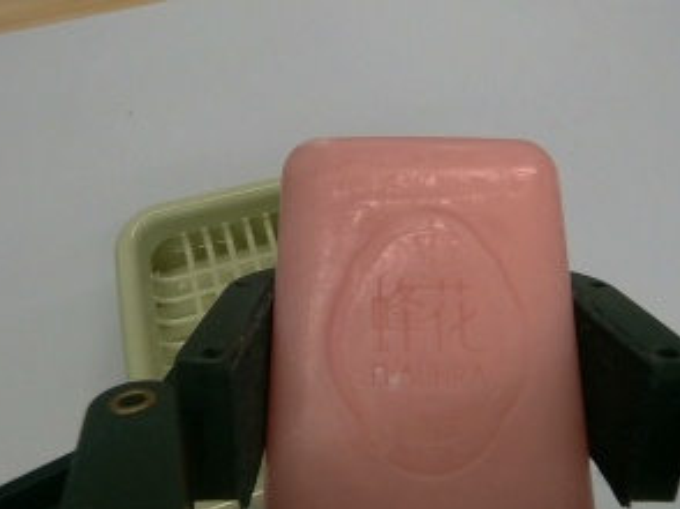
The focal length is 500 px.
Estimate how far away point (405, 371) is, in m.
0.08
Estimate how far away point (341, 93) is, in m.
0.28
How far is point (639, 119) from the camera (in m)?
0.28
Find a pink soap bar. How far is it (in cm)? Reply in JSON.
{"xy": [426, 456], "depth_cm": 7.4}
